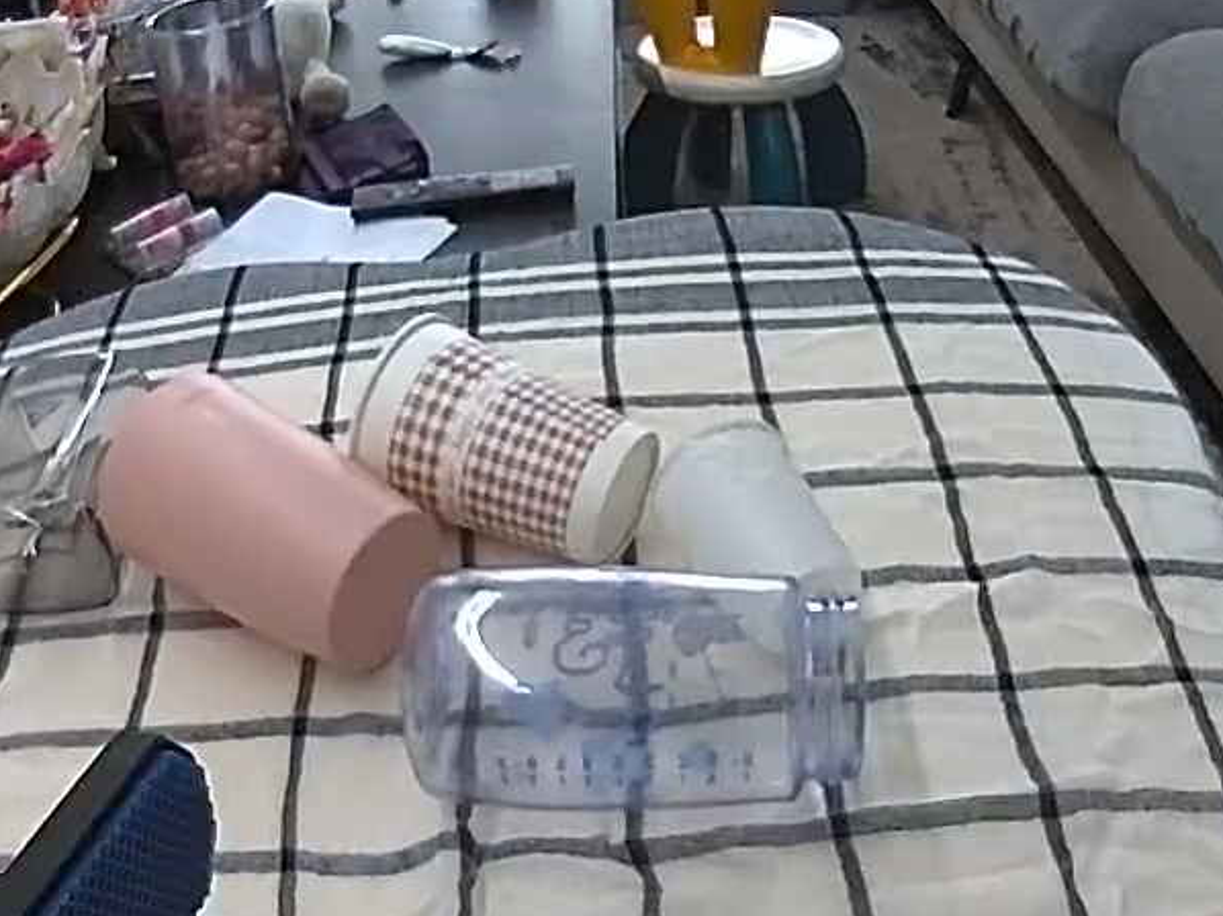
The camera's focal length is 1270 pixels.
Q: If someone behind the camera can't find the checked paper cup at (512,440), should I say check to the left or right of the small white cup at (747,508)?
A: left
Q: Dragging a cursor across the photo from the left edge to the right edge, which would it pass first, the small white cup at (747,508) or the pink cup at (262,508)?
A: the pink cup
Q: To put the pink cup at (262,508) at the image centre by turning the camera, should the camera turn left or right?
A: left
